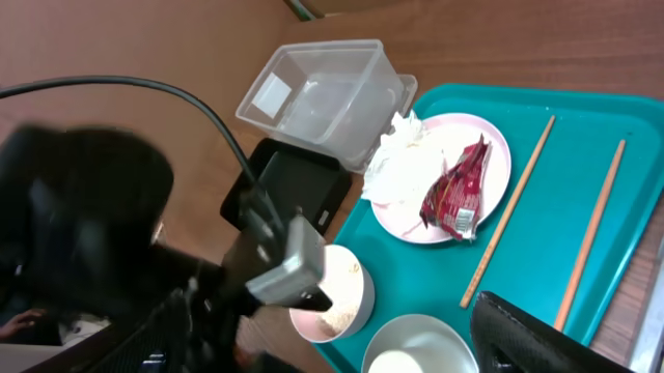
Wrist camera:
Distance from the claw tips to the small white plate at column 493, row 144 is estimated at 38 cm.
Ignoring sideways offset, the crumpled napkin at column 392, row 161 is ahead of the fingertips along the gripper's pointing direction by 37 cm.
The forward distance from the fingertips along the gripper's pointing direction to the teal tray at column 581, row 123 is 29 cm.
To line up with the teal tray at column 581, row 123, the gripper must shift right.
